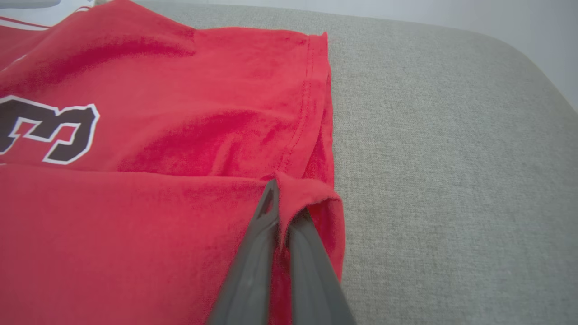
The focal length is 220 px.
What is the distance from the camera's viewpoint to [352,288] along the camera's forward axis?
110 millimetres

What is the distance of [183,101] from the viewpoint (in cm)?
15.8

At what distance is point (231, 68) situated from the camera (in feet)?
0.61

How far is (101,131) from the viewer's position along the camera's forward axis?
0.467 feet

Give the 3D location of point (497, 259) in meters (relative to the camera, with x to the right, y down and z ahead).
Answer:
(0.118, 0.046, 0.120)

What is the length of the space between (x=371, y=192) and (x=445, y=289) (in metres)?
0.06

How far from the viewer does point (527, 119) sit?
0.599 ft

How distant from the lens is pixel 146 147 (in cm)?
13.1

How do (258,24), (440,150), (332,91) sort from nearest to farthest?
1. (440,150)
2. (332,91)
3. (258,24)

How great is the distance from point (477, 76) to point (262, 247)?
0.27 metres

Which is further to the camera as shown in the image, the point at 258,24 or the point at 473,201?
the point at 258,24

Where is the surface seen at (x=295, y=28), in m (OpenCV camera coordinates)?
(0.006, -0.161, 0.233)

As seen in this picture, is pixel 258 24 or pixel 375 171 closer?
pixel 375 171

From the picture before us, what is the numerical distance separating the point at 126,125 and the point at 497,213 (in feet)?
0.81

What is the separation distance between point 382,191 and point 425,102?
0.10 metres

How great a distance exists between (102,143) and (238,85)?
0.10 metres

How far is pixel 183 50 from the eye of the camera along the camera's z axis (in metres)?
0.19

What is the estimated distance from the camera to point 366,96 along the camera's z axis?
0.18 metres

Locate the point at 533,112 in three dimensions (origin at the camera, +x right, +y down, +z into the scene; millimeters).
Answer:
(222, -60, 189)

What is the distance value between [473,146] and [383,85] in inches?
3.26

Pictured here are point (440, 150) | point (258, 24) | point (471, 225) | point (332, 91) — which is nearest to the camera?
point (471, 225)

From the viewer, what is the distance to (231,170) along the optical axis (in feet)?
0.44
